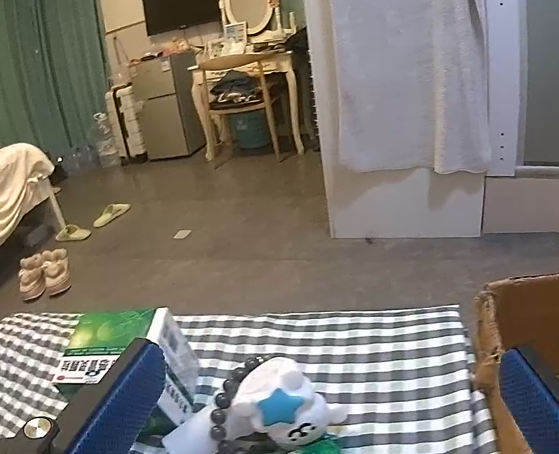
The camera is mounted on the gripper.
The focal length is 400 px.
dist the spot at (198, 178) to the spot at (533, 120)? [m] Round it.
2.01 m
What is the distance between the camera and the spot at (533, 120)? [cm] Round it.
Looks like 124 cm.
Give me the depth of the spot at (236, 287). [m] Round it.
Maybe 1.47 m.
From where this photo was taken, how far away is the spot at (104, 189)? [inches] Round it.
111 in, roughly.
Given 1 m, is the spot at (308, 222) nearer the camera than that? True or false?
False
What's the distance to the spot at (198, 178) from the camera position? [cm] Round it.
It's about 261 cm away.
